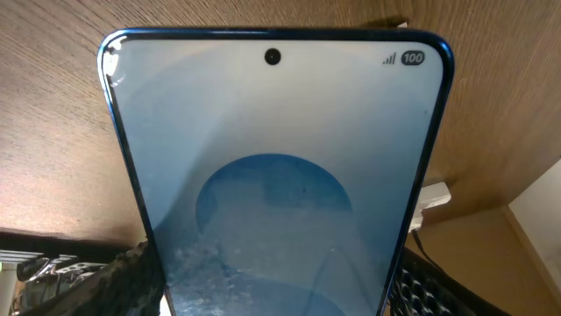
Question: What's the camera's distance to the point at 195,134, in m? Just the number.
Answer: 0.068

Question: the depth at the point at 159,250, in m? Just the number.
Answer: 0.087

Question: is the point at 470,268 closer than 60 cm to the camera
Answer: No

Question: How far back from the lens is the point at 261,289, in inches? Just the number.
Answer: 3.7

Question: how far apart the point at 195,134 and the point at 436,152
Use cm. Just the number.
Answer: 37.0

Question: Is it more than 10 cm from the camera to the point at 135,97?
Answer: No

